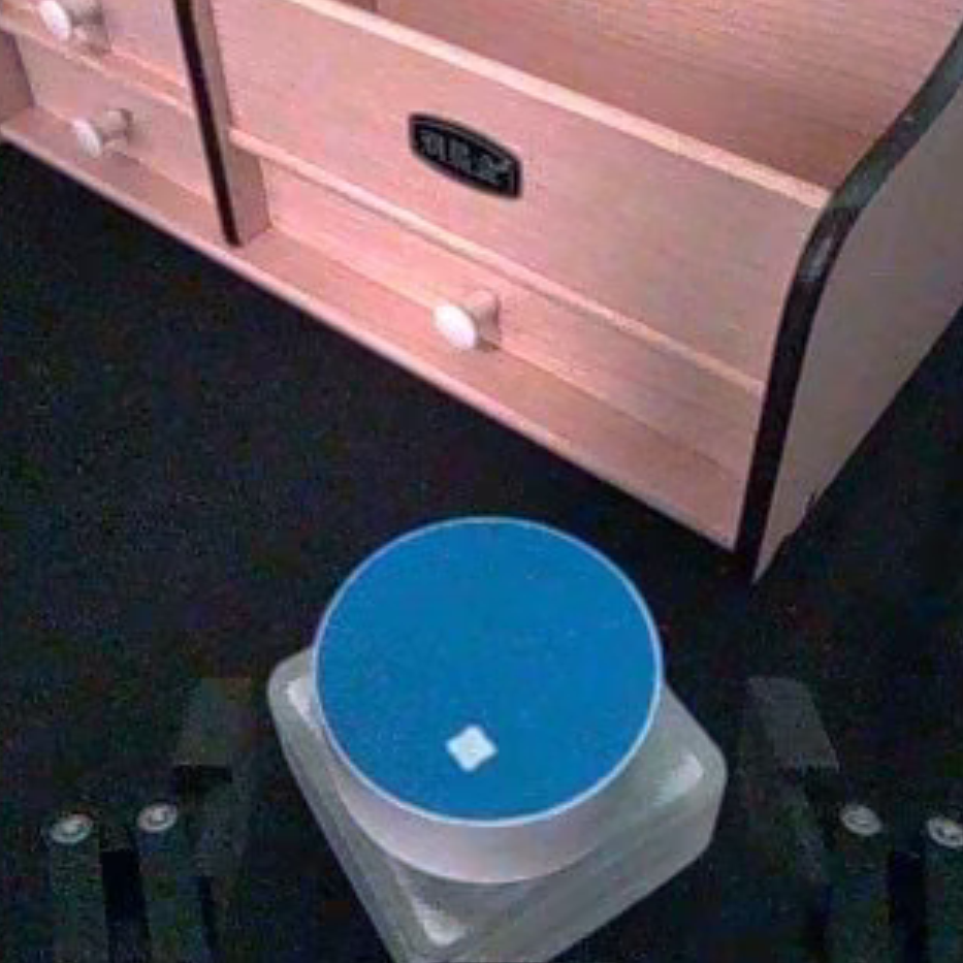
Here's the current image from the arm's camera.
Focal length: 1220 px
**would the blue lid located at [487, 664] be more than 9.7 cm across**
No.

